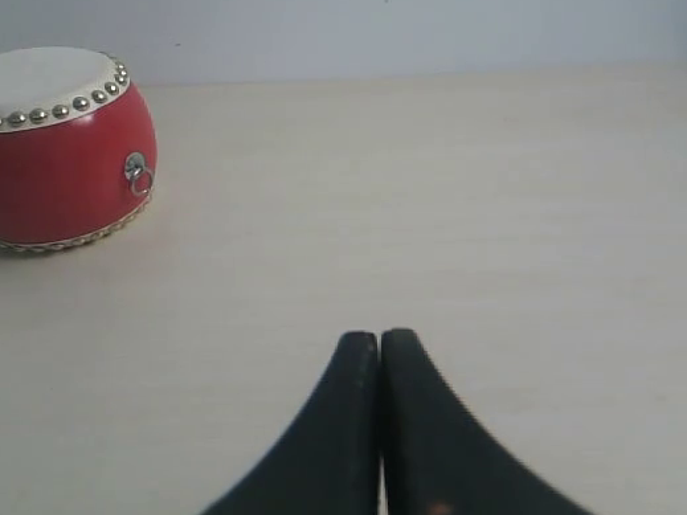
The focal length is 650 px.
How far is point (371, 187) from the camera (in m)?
0.507
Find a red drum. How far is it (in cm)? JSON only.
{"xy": [46, 151], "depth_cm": 38.6}
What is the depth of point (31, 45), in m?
0.646
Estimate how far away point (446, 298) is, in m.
0.397
